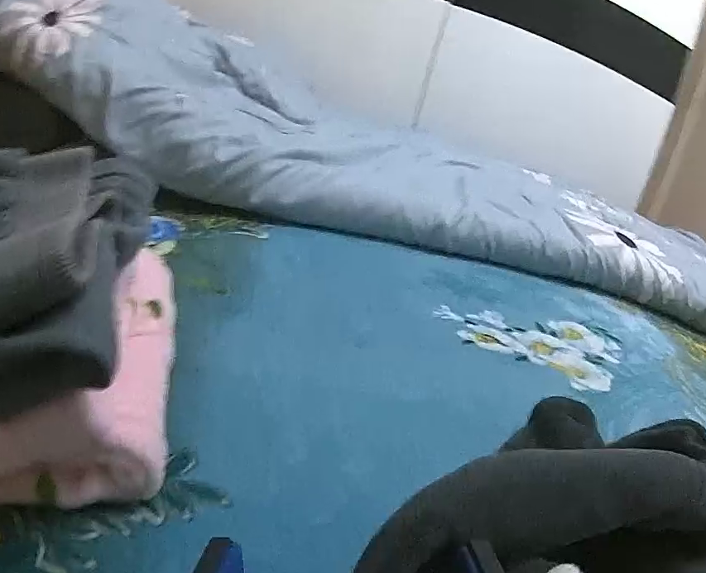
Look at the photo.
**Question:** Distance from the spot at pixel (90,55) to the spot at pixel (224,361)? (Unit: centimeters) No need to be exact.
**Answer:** 46 cm.

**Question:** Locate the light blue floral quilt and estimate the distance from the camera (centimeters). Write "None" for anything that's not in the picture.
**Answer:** (335,164), 70 cm

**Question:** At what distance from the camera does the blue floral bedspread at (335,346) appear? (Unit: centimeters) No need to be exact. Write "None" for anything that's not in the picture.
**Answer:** 39 cm.

